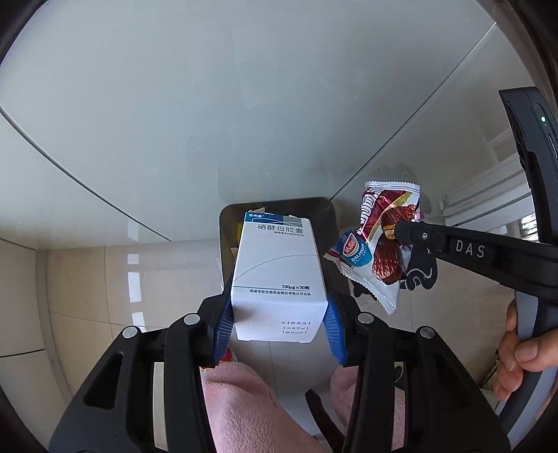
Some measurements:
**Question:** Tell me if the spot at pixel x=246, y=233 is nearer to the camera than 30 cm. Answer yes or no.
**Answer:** Yes

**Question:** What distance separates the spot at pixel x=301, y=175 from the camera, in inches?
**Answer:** 11.0 in

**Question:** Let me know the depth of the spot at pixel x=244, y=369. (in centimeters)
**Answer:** 47.5 cm

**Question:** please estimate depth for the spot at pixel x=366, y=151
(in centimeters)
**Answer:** 22.9 cm

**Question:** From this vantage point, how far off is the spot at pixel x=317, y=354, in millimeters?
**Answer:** 631 mm

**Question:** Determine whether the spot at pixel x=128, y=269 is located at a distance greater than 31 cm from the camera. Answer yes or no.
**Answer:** Yes

